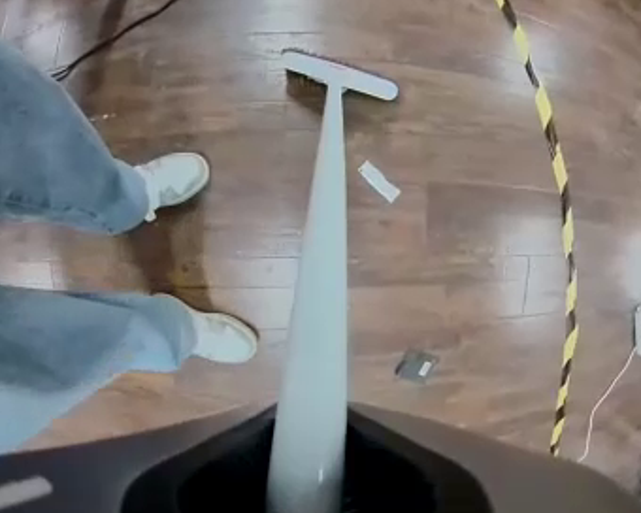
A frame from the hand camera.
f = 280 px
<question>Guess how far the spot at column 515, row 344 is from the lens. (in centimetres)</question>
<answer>66.9</answer>
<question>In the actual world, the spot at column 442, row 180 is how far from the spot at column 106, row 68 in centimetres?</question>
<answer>83.5</answer>
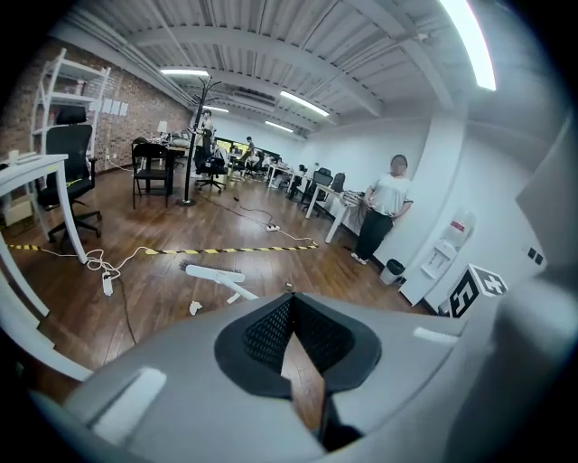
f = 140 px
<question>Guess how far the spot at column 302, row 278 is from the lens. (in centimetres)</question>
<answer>121.3</answer>
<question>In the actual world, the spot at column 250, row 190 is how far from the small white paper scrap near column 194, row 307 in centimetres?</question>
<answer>308.6</answer>
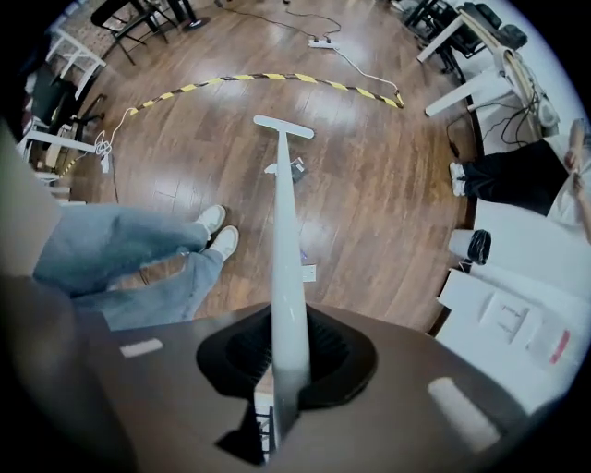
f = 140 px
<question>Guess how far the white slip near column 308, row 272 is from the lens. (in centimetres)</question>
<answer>68.2</answer>
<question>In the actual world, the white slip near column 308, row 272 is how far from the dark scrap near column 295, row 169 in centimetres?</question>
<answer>49.8</answer>
